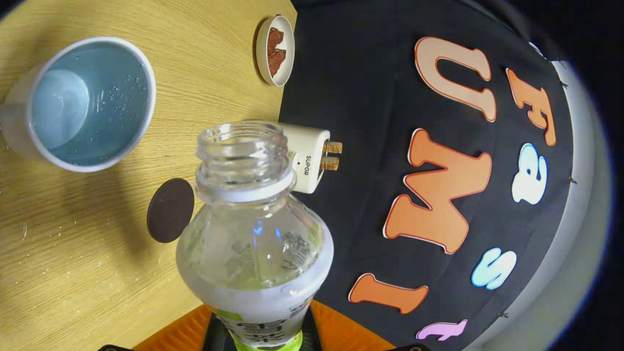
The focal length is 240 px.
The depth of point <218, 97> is 37 cm.
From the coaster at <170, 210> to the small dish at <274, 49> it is 45 cm.
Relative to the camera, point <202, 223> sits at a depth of 8 cm.
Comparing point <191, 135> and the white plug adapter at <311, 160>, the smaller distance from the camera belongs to point <191, 135>.
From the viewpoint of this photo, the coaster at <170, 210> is 31 cm away.
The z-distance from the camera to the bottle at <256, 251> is 7 cm.
